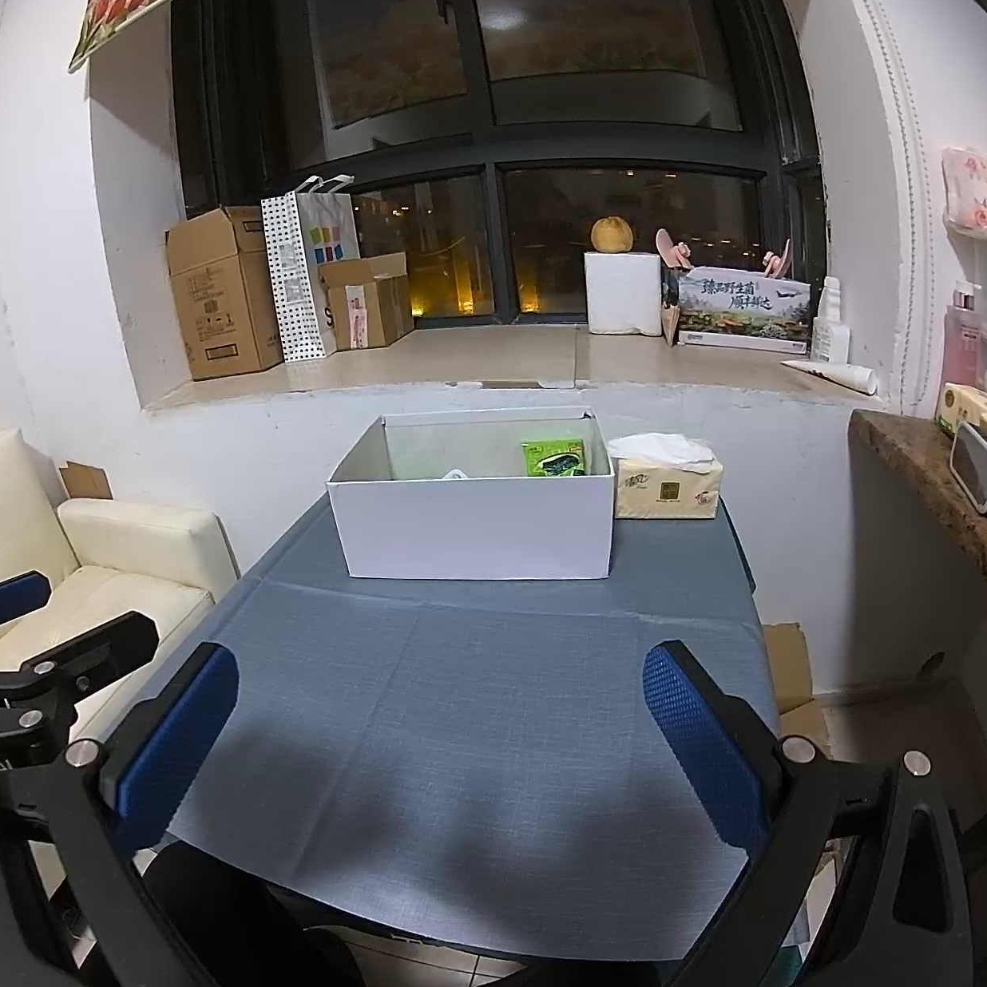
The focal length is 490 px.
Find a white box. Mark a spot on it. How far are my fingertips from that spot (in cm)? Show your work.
Where the fingertips would meet: pixel (439, 641), depth ≈ 12.9 cm
White box: pixel (411, 525), depth ≈ 49.7 cm
Forward = object depth - fingertip depth = 49.7 - 12.9 = 36.8 cm
Right of the fingertips ≈ -2.5 cm
Down from the fingertips ≈ -1.7 cm
Straight-line distance = sqrt(forward^2 + right^2 + down^2) = sqrt(36.8^2 + (-2.5)^2 + (-1.7)^2) = 36.9 cm
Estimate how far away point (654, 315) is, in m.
0.913
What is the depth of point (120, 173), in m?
0.744
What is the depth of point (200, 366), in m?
1.072
